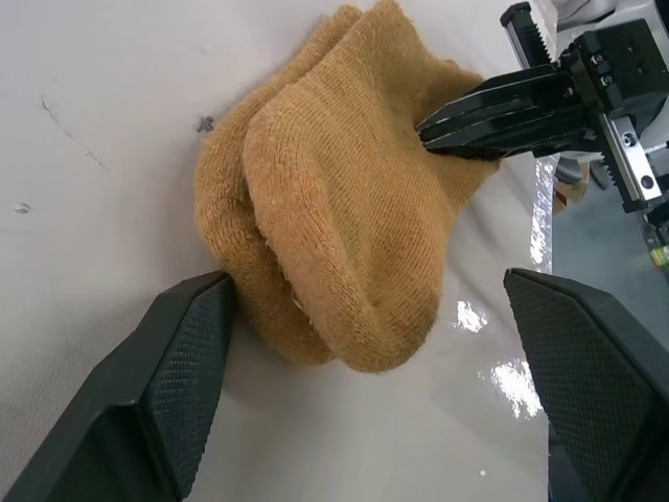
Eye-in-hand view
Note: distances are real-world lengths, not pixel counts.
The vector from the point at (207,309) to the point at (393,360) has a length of 4 centimetres.
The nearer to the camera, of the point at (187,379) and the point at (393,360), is the point at (187,379).
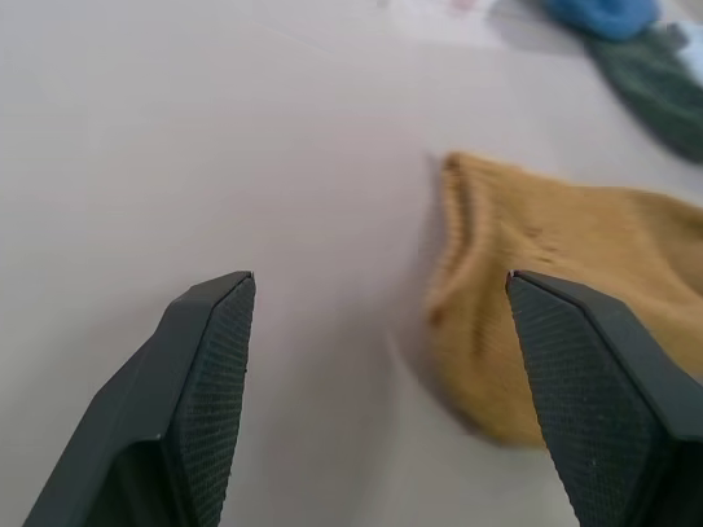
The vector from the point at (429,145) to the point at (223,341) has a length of 12 centimetres.
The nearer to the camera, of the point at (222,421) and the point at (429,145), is the point at (222,421).
